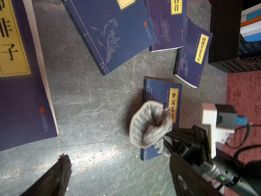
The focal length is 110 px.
**what sideways move puts the gripper in line with the blue paperback book seen at (159, 90)?**
0.104 m to the right, more or less.

**How much does the wrist need to advance for the fingertips to be even with the blue paperback book seen at (159, 90)?**
I'd say 0.203 m.

